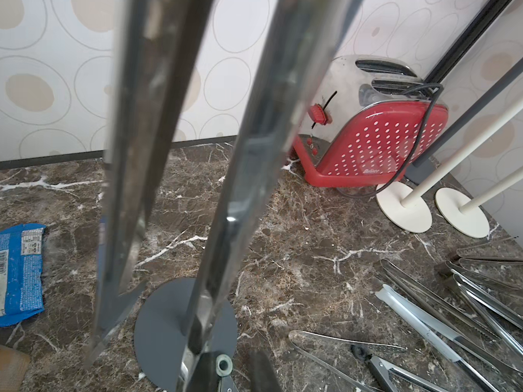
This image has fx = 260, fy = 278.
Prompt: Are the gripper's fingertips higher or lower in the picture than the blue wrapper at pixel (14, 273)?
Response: lower

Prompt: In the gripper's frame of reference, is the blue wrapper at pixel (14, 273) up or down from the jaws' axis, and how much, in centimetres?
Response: 12.0 centimetres down

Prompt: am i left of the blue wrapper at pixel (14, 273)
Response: no

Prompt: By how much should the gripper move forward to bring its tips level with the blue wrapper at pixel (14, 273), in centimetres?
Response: 20.3 centimetres

